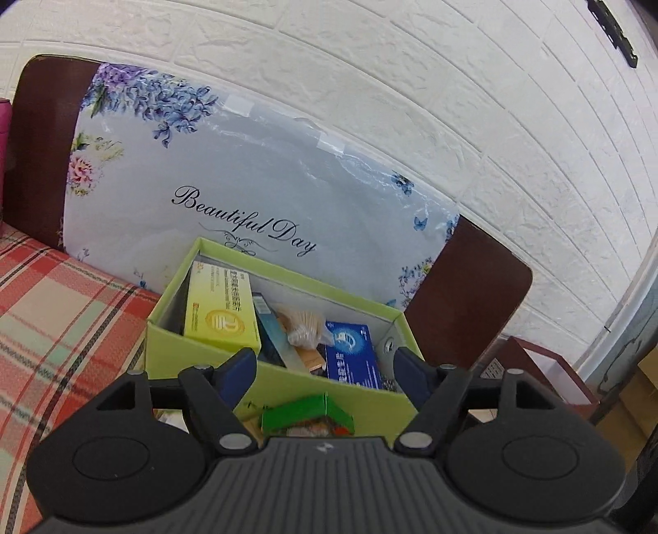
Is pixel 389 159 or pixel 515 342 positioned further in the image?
pixel 515 342

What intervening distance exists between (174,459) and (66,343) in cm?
27.5

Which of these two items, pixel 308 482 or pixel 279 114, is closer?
pixel 308 482

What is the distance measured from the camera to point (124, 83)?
228 mm

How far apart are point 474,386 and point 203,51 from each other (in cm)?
37.0

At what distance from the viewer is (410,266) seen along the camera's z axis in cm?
37.9

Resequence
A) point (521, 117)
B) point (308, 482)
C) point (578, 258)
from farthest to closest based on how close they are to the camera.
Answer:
point (578, 258)
point (521, 117)
point (308, 482)

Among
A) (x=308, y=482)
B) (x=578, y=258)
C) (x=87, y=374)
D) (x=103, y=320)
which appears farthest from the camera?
(x=578, y=258)

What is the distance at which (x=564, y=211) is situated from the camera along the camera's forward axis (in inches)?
15.43

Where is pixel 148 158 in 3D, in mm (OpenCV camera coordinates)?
(-189, -129, 272)

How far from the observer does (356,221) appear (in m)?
0.341

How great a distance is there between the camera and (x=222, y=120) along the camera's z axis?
26.9 cm

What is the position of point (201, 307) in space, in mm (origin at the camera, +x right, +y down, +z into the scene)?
(-109, 26, 255)

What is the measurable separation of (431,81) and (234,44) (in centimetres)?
22.7

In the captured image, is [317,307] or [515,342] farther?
[515,342]

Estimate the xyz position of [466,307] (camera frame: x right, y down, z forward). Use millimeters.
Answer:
(216, 45, 427)

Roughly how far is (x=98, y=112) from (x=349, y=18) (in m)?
0.297

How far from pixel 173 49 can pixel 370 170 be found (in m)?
0.268

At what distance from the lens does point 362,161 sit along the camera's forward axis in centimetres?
31.2

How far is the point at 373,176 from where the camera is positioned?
31.8 cm

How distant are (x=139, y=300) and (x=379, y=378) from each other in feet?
0.953

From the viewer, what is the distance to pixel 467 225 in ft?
1.191

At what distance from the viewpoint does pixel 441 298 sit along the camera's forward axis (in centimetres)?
41.2
